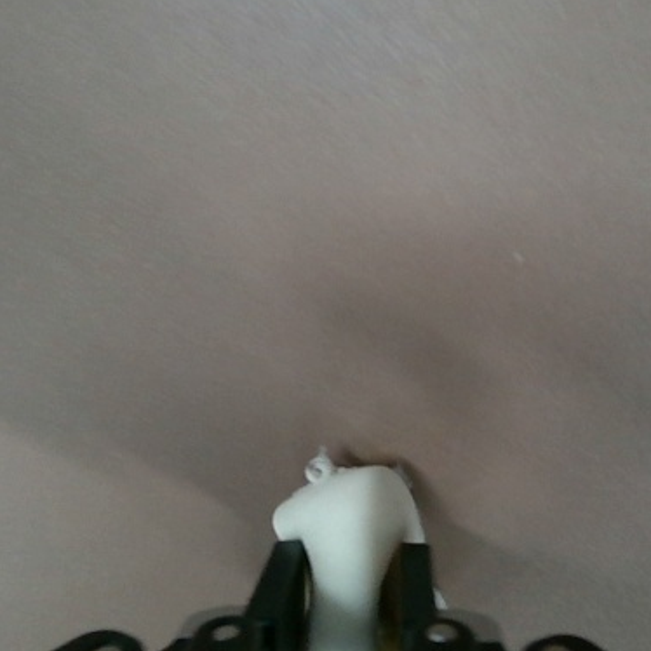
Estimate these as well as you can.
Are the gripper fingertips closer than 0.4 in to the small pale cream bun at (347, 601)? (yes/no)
no
